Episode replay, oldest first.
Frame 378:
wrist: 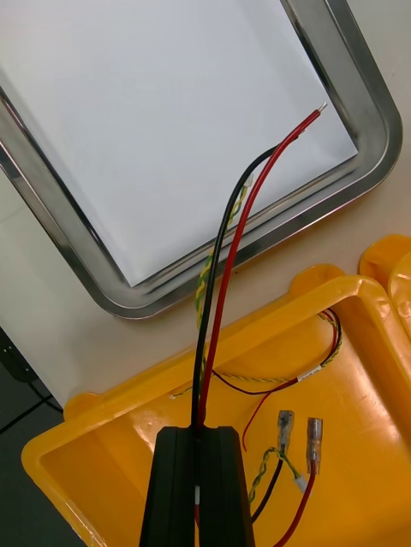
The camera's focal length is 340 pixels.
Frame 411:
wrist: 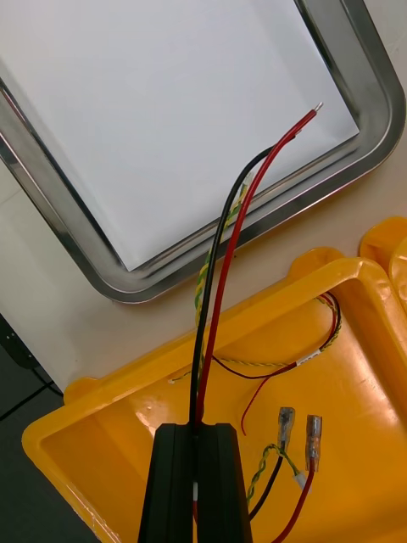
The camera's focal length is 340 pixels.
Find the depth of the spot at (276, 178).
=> around 26.1 cm
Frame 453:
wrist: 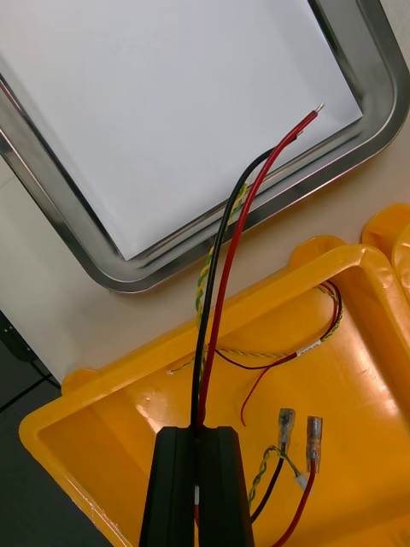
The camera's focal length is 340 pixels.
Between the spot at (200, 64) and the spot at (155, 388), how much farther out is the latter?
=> around 8.4 cm
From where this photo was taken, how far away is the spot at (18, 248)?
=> around 29.4 cm
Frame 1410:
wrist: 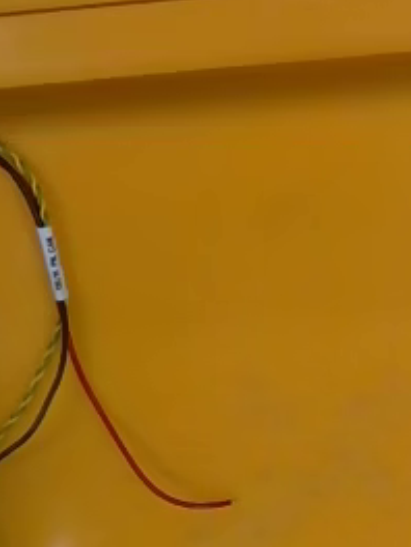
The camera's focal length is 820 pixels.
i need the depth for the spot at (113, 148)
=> around 25.3 cm
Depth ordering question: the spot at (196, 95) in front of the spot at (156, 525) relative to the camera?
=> yes
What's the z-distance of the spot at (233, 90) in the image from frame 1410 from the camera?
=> around 24.5 cm
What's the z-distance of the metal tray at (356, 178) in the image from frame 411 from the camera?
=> around 23.0 cm
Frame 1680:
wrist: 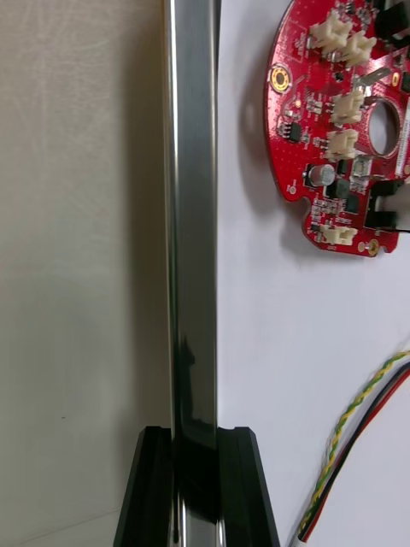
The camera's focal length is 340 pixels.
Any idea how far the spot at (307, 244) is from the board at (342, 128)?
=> around 4.5 cm
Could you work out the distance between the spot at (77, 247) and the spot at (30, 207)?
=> around 1.9 cm
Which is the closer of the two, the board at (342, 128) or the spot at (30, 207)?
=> the spot at (30, 207)
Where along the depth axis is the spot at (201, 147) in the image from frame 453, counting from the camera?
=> around 25.5 cm
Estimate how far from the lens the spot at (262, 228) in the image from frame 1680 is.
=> around 12.9 cm
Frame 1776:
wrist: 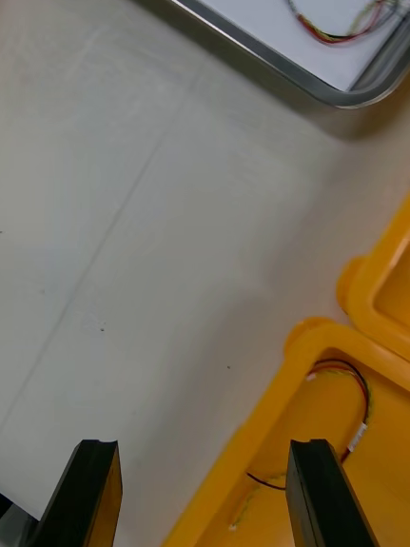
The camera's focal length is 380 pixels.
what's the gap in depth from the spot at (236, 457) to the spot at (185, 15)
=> around 5.3 cm
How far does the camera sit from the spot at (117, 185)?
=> around 30.5 cm
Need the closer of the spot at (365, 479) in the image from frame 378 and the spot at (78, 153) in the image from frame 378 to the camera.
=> the spot at (78, 153) in the image from frame 378
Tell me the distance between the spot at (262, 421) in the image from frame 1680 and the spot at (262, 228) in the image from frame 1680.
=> around 8.2 cm
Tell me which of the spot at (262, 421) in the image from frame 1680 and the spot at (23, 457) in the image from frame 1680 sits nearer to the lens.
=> the spot at (23, 457) in the image from frame 1680
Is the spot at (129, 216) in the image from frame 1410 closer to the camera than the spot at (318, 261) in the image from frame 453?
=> no
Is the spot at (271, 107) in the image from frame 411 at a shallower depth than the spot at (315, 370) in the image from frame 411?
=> yes
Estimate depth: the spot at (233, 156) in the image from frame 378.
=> around 26.4 cm
